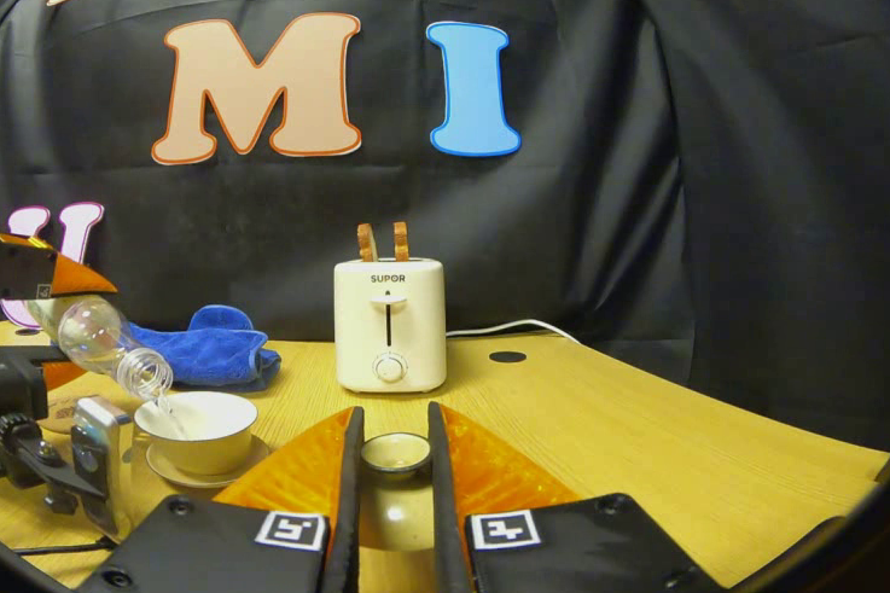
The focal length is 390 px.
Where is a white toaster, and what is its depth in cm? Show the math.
Position in the image: (387, 291)
Opposite edges: (335, 325), (445, 325)
Size in the image = 445 - 335 = 110 px
True size ~ 12.5 cm
Distance from the camera = focal length * true size / size in the image = 390 * 12.5 / 110 = 44.3 cm
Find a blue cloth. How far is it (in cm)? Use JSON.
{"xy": [215, 355], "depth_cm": 41.9}
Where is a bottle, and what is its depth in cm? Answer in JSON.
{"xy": [81, 321], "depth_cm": 21.7}
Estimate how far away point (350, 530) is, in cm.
6.5
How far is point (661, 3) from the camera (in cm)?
57.8
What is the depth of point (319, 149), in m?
0.625
